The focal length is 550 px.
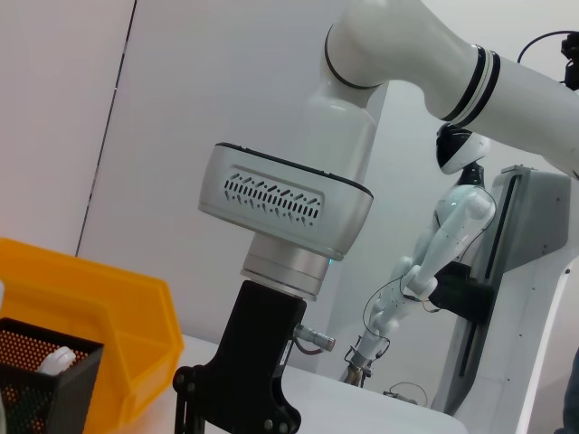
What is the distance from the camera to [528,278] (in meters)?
1.849

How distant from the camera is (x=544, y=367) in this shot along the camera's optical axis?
2.584 m

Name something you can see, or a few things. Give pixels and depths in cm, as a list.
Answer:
- pen holder (33, 384): 29.9 cm

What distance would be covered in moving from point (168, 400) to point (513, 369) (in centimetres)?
157.3

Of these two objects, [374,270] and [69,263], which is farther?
[374,270]

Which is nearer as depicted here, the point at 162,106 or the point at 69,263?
the point at 69,263

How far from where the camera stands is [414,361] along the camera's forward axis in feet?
7.710

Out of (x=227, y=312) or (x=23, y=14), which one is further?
(x=227, y=312)

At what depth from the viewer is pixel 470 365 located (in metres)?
1.922

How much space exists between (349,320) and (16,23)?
1996mm

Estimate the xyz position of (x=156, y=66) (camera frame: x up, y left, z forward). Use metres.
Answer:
(0.231, 0.192, 0.837)

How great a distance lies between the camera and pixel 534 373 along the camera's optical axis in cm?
181.5

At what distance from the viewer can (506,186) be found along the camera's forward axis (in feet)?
6.472

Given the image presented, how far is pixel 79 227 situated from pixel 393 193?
1.693 m

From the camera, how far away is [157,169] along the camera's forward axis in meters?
0.844

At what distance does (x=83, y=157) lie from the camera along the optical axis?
2.627 feet

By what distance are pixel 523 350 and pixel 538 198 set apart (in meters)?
0.510

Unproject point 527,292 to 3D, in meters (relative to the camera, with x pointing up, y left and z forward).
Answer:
(-0.243, -0.811, 1.847)
